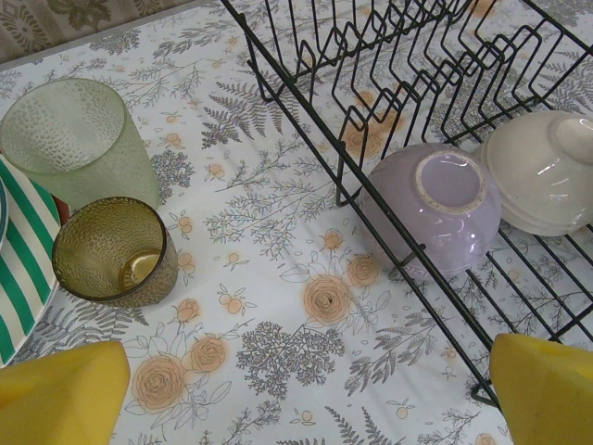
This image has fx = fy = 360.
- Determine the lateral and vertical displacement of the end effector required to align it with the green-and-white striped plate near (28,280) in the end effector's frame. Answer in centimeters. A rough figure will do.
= 22 to the left, then 9 down
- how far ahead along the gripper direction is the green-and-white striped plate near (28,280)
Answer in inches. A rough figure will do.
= 6
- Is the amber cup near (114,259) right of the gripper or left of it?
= left
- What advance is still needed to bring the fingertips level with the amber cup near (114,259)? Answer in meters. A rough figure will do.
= 0.18
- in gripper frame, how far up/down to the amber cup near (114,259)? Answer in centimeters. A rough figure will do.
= 8 down
